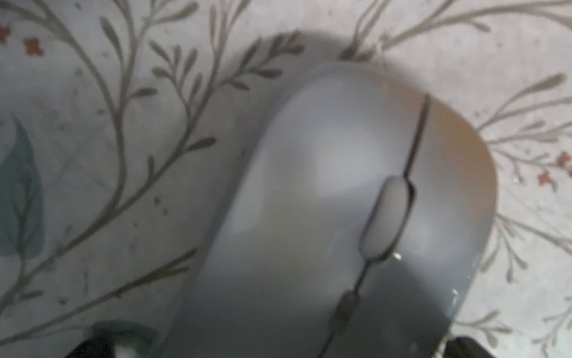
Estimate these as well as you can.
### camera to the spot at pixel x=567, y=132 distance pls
roughly 9.3 cm

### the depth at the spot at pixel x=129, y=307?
roughly 9.4 cm

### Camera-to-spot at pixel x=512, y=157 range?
roughly 9.3 cm

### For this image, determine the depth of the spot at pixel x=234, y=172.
roughly 8.5 cm

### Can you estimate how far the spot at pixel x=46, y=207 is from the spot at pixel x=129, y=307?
roughly 3.1 cm

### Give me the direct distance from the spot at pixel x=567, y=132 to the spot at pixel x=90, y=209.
roughly 11.7 cm

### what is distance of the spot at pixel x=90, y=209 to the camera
roughly 8.4 cm

